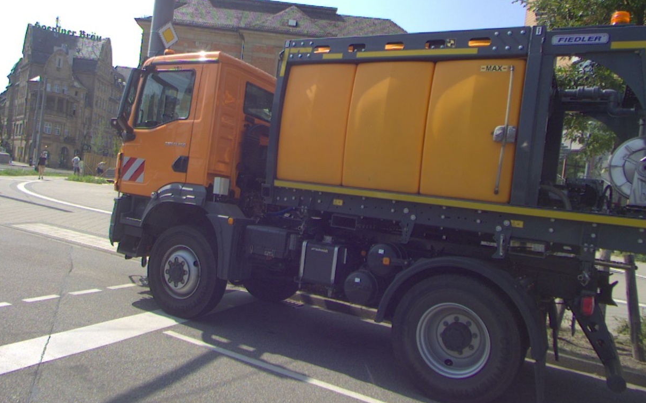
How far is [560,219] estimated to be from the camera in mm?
4259

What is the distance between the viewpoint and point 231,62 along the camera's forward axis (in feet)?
19.8

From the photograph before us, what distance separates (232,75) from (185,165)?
3.74 ft

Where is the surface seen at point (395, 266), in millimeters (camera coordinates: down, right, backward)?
(567, 637, -4832)

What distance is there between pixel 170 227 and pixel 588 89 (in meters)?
4.90

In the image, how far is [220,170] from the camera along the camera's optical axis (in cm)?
594

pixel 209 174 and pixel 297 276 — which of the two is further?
pixel 297 276

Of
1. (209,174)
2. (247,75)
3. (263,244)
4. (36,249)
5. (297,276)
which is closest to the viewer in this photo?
(263,244)

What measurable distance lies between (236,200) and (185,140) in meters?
0.91

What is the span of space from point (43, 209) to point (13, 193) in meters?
5.13

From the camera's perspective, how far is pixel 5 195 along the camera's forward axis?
18.0 metres

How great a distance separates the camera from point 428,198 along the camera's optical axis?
15.4ft

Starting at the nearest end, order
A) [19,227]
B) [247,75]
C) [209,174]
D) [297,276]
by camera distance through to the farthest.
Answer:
[209,174], [247,75], [297,276], [19,227]

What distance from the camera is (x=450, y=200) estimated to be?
4587 millimetres

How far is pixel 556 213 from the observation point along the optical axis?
4.24 m

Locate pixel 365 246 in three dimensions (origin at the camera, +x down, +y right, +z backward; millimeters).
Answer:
(429, 407, -5266)

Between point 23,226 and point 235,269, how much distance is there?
352 inches

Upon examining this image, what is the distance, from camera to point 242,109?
621 cm

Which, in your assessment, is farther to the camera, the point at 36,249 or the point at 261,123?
the point at 36,249

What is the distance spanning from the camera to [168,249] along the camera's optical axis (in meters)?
6.00

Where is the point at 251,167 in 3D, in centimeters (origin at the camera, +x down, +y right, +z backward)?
(-38, -86, -617)

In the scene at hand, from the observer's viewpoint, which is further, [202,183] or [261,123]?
[261,123]

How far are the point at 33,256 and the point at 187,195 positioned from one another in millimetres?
4318
